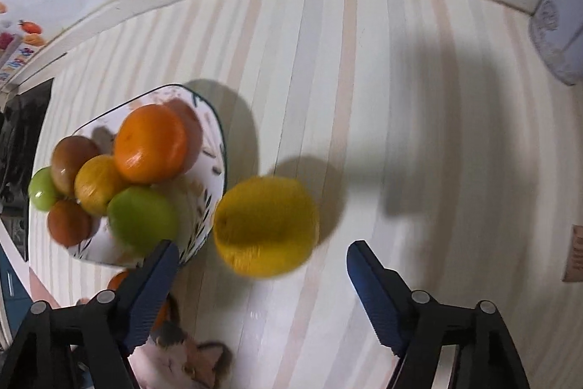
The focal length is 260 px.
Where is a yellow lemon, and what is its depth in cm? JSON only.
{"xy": [267, 222], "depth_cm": 13.0}
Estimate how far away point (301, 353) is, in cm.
16.5
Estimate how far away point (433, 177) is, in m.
0.15
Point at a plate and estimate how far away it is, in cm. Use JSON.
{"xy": [194, 193], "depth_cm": 20.6}
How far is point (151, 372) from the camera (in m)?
0.21
